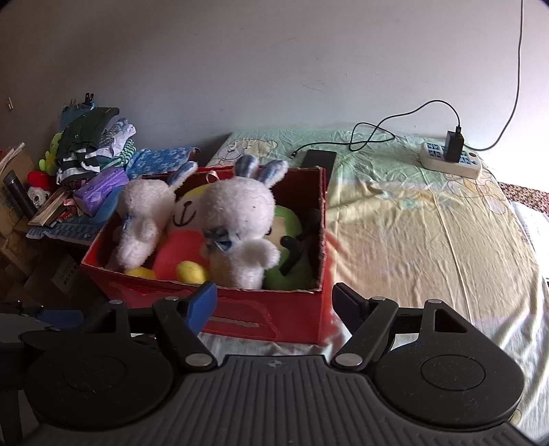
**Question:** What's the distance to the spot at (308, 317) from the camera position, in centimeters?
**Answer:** Its depth is about 23.7 centimeters.

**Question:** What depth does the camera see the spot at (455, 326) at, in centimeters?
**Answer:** It's roughly 6.7 centimeters from the lens.

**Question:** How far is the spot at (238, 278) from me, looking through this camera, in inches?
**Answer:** 8.8 inches or so.

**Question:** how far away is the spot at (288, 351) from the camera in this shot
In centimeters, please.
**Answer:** Its depth is about 28.7 centimeters.

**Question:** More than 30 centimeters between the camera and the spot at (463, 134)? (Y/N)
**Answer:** Y

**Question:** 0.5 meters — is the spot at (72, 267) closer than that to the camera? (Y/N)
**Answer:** N

